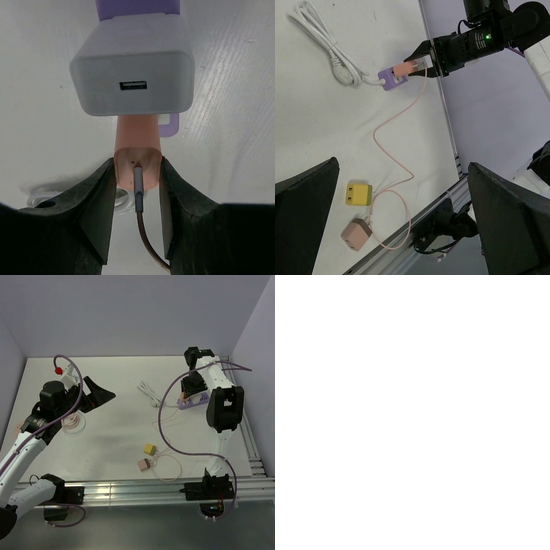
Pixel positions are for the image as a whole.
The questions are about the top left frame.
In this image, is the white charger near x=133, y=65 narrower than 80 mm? Yes
